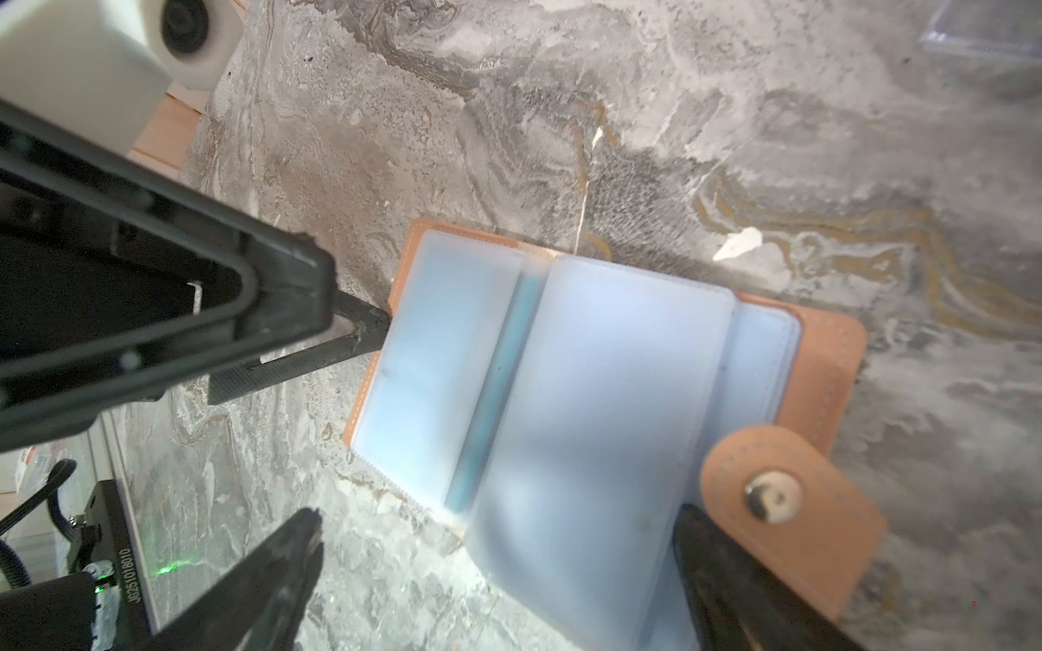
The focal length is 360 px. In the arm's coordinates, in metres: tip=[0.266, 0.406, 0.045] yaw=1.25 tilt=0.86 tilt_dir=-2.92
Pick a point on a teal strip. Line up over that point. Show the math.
Teal strip: at (490, 405)
Going straight down, the gripper lands at: (529, 515)
Gap right in the image: about -0.015 m
Gap up in the image: about 0.031 m
Image right, in the arm's axes = (cos(yaw), sin(yaw)) = (cos(1.25), sin(1.25)) = (0.315, 0.949)
Image up, in the arm's axes = (-sin(yaw), cos(yaw)) = (-0.949, 0.315)
Move = gap right * image right + gap up * image up = -0.015 * (0.315, 0.949) + 0.031 * (-0.949, 0.315) = (-0.034, -0.004) m
Target = tip + move = (0.266, 0.406) + (-0.034, -0.004) = (0.232, 0.402) m
Distance to move = sqrt((-0.034)^2 + (-0.004)^2) = 0.034 m
Already lined up (within 0.02 m)? 0.034 >= 0.02, so no
